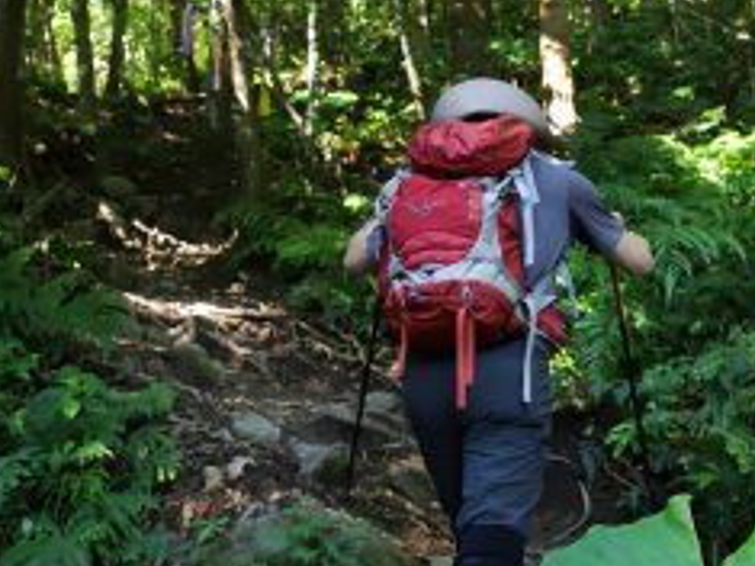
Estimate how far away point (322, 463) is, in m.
5.238
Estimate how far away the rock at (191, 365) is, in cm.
614.1
